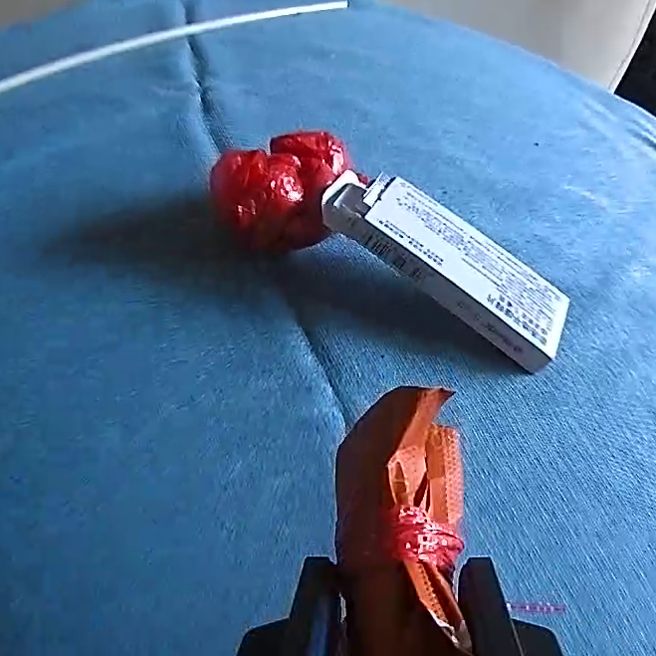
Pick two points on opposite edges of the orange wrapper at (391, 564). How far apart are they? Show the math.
True size ≈ 2.2 cm
Endpoints: (340, 568), (455, 560)
Size in pixels = √((455 - 340)² + (568 - 560)²) = 115 px
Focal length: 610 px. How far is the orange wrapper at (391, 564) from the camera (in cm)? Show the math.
Distance = focal length × true size / size in pixels = 610 × 2.2 / 115 = 11.7 cm
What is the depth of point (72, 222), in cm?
27.1
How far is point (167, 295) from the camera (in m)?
0.256
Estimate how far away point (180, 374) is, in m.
0.233
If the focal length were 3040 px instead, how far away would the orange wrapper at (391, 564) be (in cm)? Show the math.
Distance = focal length × true size / size in pixels = 3040 × 2.2 / 115 = 58.2 cm
